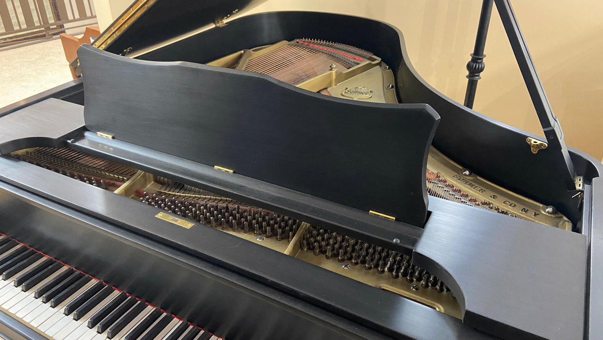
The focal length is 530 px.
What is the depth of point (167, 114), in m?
0.859
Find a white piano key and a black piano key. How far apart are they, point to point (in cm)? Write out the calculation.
White piano key: pixel (60, 308), depth ~ 82.6 cm
Black piano key: pixel (61, 286), depth ~ 84.2 cm
Gap across the image ~ 3.2 cm
Depth gap = 84.2 - 82.6 = 1.6 cm
Straight-line distance = sqrt(gap across the image**2 + depth gap**2) = sqrt(3.2**2 + 1.6**2) = 3.6 cm
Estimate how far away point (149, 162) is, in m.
0.868
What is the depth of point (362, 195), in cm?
73.7
